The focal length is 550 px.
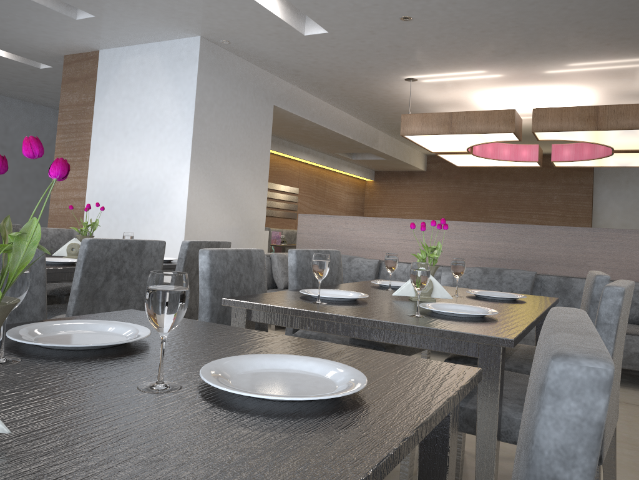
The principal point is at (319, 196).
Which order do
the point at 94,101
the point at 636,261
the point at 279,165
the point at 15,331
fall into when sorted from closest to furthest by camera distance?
the point at 15,331 < the point at 636,261 < the point at 94,101 < the point at 279,165

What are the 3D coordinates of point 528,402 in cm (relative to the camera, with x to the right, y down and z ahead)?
(17, 17, 45)

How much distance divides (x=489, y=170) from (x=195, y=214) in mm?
7012

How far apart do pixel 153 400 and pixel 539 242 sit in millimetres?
4264

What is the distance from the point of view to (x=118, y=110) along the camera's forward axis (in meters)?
5.30

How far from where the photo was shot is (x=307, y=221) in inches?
213

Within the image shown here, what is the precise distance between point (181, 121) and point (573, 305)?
11.6 ft

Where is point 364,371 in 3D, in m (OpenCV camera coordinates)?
(0.07, 0.26, 0.81)

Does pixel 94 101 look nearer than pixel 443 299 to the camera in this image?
No

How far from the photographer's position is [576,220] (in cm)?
962

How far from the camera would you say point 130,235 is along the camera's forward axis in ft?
9.12

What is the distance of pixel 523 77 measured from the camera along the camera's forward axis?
5503 mm

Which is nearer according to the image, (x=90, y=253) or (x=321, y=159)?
(x=90, y=253)

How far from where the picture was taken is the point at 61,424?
53 centimetres

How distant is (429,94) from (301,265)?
4.54 meters

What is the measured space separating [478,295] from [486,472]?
2.90 feet

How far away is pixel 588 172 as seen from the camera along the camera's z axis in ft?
31.5

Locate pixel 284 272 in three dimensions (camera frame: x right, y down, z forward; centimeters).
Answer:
(-29, 64, 465)

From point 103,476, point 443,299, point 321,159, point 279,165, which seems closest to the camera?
point 103,476

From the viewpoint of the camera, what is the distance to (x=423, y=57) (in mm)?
5075

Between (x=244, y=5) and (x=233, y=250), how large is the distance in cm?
283

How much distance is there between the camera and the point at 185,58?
496cm

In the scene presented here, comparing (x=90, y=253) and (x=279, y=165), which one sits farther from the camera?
(x=279, y=165)
